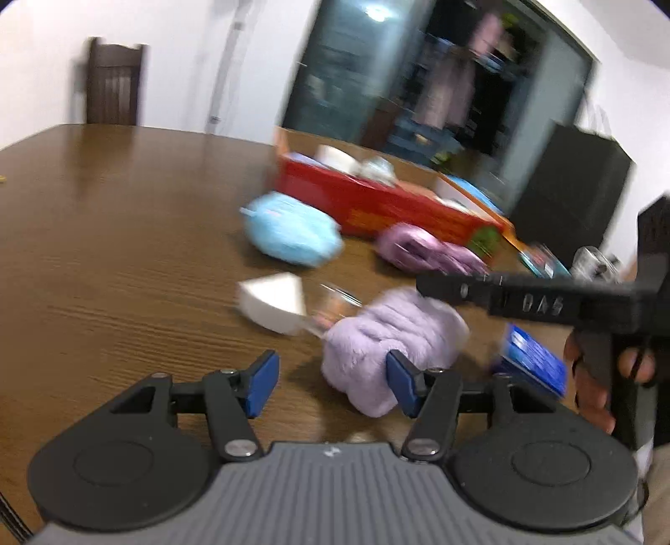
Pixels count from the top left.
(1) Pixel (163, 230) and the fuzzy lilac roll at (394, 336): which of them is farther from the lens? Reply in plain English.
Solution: From the camera's viewpoint, the farther of pixel (163, 230) and the fuzzy lilac roll at (394, 336) is pixel (163, 230).
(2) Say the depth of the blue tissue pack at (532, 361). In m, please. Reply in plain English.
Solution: In camera coordinates, the blue tissue pack at (532, 361) has a depth of 0.213 metres.
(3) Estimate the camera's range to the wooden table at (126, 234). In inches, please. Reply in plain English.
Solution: The z-distance from the camera to the wooden table at (126, 234) is 9.1 inches.
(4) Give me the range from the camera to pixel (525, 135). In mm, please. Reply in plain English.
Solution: Pixel (525, 135) has a depth from the camera of 1928 millimetres.
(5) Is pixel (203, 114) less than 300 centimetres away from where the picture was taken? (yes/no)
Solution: Yes.
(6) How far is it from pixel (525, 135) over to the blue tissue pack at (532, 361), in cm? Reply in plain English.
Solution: distance from pixel (525, 135) to the blue tissue pack at (532, 361) is roughly 249.0 centimetres
